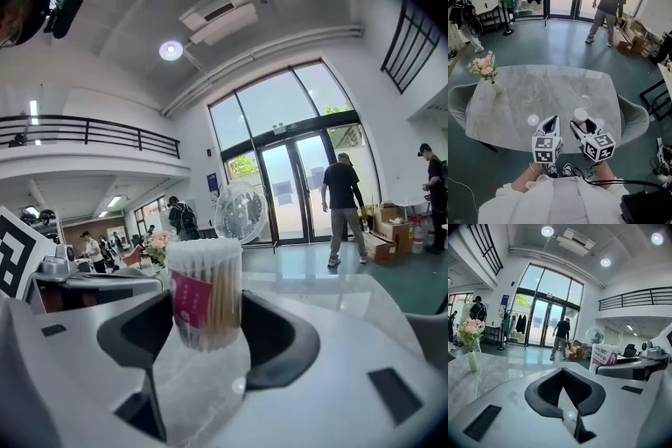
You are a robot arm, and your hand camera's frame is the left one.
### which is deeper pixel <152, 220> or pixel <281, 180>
pixel <152, 220>

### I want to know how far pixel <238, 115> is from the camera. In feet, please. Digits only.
9.8

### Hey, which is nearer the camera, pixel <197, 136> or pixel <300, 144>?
pixel <300, 144>

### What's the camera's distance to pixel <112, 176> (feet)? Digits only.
7.9

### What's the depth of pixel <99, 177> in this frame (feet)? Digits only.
7.4

